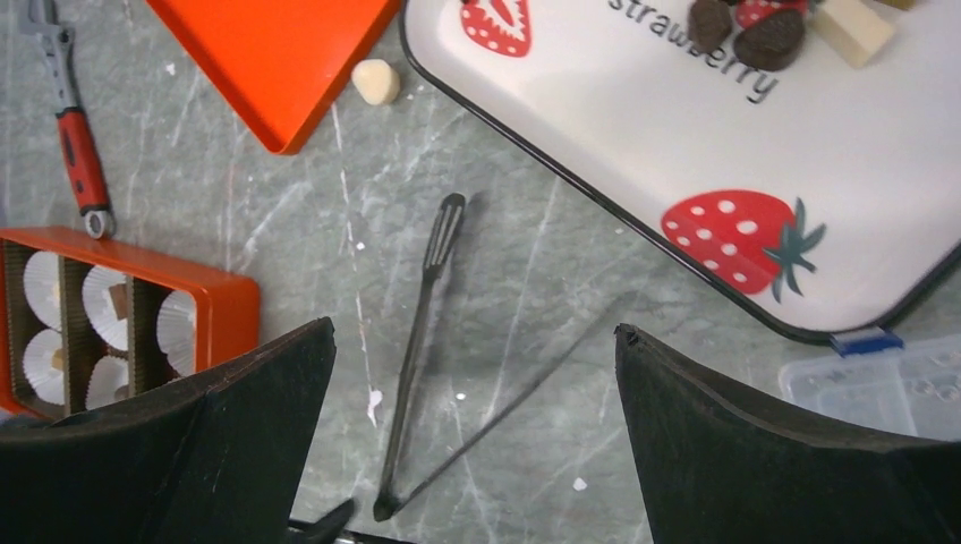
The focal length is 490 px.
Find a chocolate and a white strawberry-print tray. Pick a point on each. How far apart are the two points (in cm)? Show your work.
Chocolate: at (702, 34), depth ≈ 27.4 cm
White strawberry-print tray: at (782, 172), depth ≈ 27.7 cm
Gap across the image ≈ 9.0 cm
Depth gap = 27.7 - 27.4 = 0.3 cm
Distance = √(gap across the image² + depth gap²) = √(9.0² + 0.3²) = 9.0 cm
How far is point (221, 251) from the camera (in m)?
0.456
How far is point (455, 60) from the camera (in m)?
0.342
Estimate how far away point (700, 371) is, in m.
0.101
